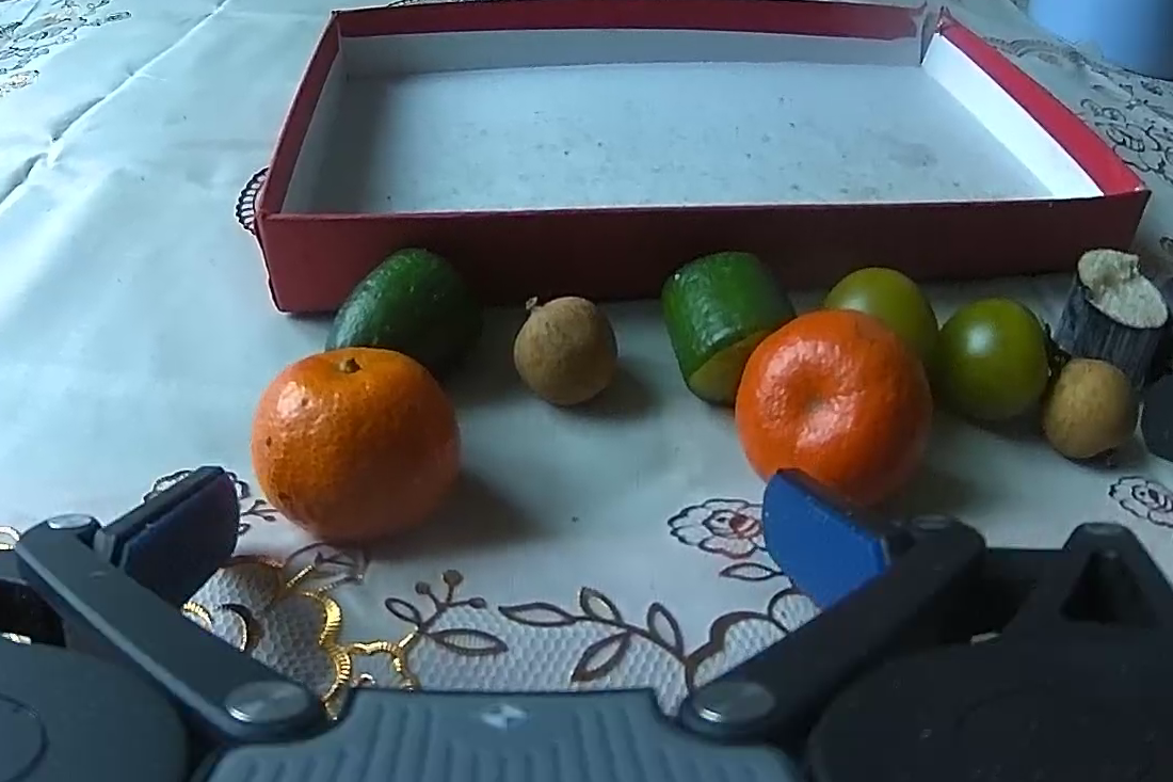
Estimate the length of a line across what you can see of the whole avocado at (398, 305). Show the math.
Actual size ≈ 3.4 cm
Edge pixels: (350, 292), (481, 327)
Size in the image = √((481 - 350)² + (327 - 292)²) = 136 px
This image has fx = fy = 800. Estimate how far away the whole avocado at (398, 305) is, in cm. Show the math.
Distance from the camera = focal length · actual size / size in the image = 800 · 3.4 / 136 = 20.0 cm
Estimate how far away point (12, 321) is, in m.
0.224
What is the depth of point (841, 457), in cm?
14.9
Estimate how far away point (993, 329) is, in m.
0.176
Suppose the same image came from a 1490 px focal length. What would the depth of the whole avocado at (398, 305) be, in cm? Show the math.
Distance from the camera = focal length · actual size / size in the image = 1490 · 3.4 / 136 = 37.2 cm
